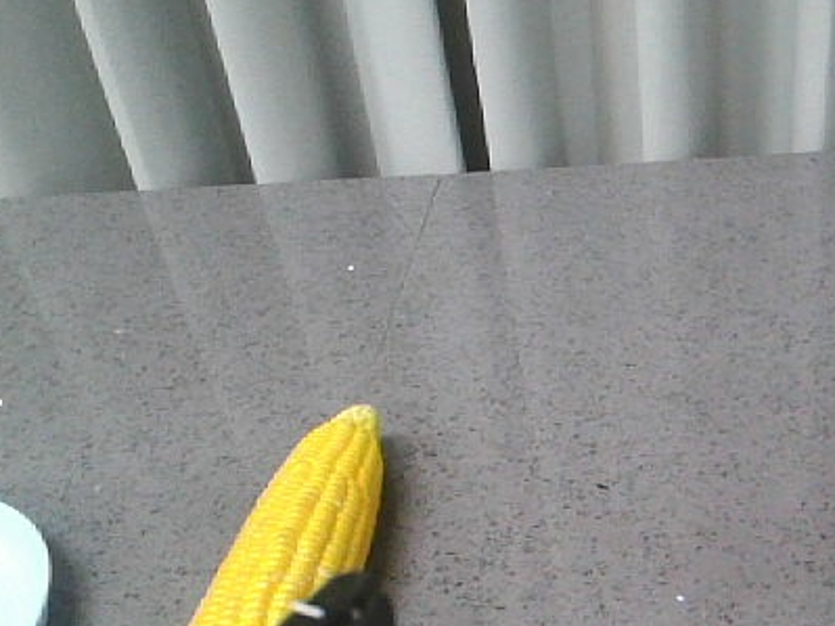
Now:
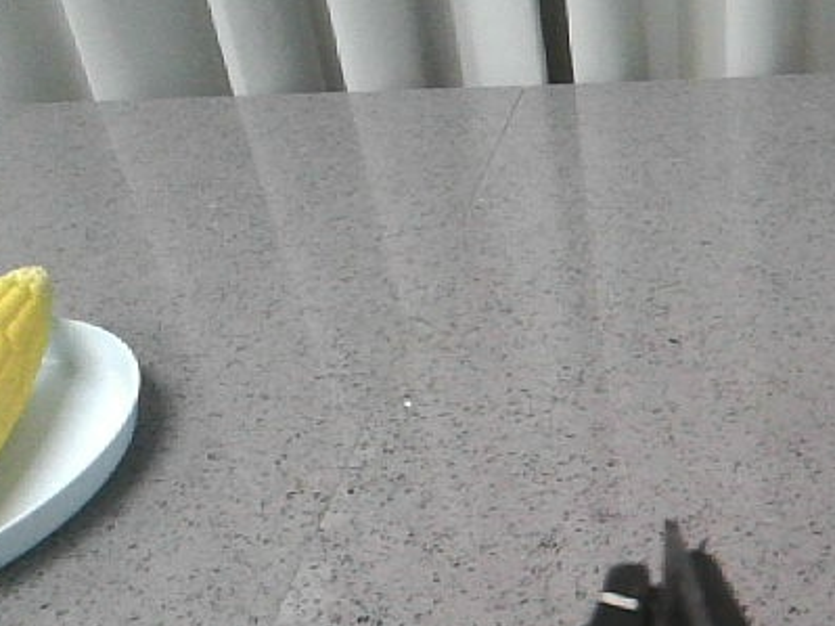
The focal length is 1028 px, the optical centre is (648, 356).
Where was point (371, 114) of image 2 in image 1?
[283, 211]
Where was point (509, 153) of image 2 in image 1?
[428, 259]
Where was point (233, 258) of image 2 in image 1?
[143, 397]
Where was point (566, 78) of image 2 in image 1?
[483, 165]
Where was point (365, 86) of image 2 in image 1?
[275, 177]
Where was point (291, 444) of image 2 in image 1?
out of view
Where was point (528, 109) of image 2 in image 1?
[445, 204]
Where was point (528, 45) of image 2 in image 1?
[443, 133]
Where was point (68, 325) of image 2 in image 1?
out of view
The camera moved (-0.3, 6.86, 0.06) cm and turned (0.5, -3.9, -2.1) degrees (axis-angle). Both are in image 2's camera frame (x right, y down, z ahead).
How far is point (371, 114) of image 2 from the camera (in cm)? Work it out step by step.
In image 1: (283, 211)
Lens distortion: small
With the camera's turn undone = (283, 211) rotated by (-0.5, 3.9, 2.1) degrees = (366, 211)
Shift in y = 211 - 114 = 97 px
Pixels from centre = 211 - 356 = -145 px
Depth = (focal length * move down - pixels from centre * move ahead) / shift = (1028 * 6.86 - (-145) * 0.06) / 97 = (7052.08 - (-8.7)) / 97 = 7060.78 / 97 = 72.8 cm
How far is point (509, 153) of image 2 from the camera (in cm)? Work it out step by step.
In image 1: (428, 259)
Lens distortion: small
With the camera's turn undone = (428, 259) rotated by (-0.5, 3.9, 2.1) degrees = (504, 263)
Shift in y = 263 - 153 = 110 px
Pixels from centre = 263 - 356 = -93 px
Depth = (focal length * move down - pixels from centre * move ahead) / shift = (1028 * 6.86 - (-93) * 0.06) / 110 = (7052.08 - (-5.58)) / 110 = 7057.66 / 110 = 64.2 cm
